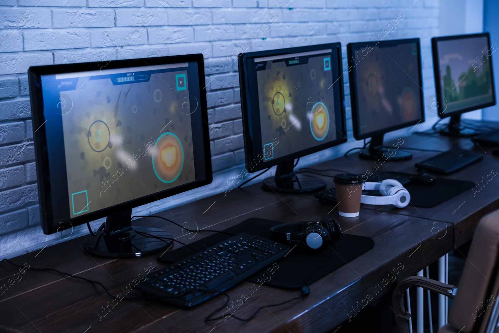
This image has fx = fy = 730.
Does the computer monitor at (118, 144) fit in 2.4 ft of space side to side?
Yes
